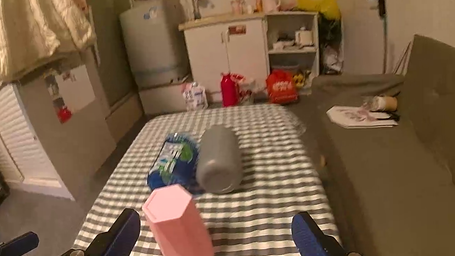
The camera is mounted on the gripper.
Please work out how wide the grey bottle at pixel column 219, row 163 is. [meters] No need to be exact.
It's about 0.07 meters across.
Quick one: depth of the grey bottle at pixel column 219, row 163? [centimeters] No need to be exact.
Close to 30 centimeters.
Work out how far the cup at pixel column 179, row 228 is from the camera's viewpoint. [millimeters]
I'd say 195 millimeters.
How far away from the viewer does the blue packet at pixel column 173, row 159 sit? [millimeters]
Estimated at 321 millimeters.
